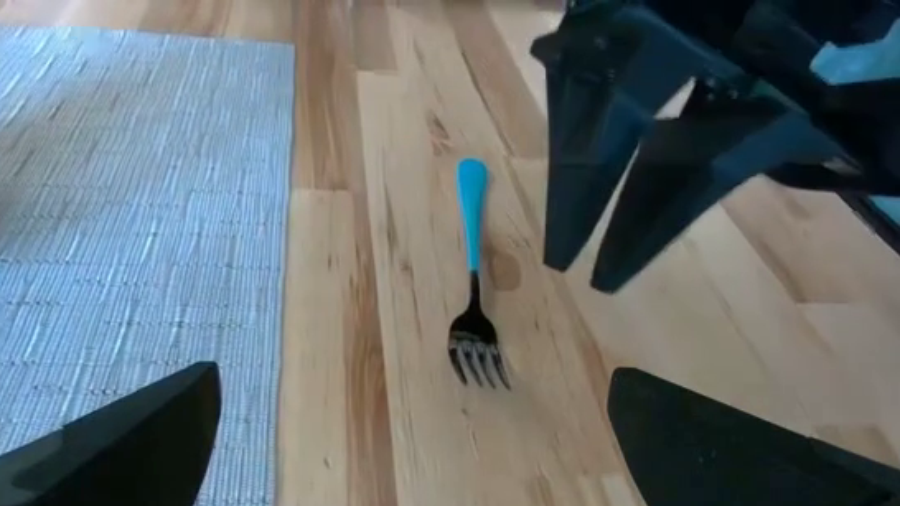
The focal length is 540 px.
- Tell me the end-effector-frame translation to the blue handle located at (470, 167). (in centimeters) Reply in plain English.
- Getting the fingertips onto the blue handle located at (470, 167) requires moving 4.5 cm right, 2.1 cm up and 23.9 cm forward.
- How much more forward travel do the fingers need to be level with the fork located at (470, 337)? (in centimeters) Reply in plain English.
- The approach depth from the fingertips to the fork located at (470, 337) is about 12.1 cm.
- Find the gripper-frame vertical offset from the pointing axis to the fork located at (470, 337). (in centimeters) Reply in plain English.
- The up/down move of the end effector in its own frame that lines it up with the fork located at (470, 337) is 4.0 cm down.
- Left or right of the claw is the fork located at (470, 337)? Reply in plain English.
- In the photo, the fork located at (470, 337) is found to the right of the gripper.
